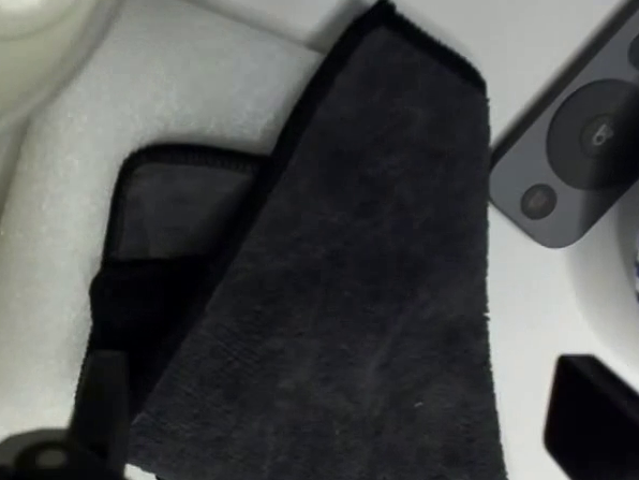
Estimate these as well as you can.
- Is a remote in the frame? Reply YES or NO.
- YES
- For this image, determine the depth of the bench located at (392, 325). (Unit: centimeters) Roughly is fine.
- I don't see any bench in this image.
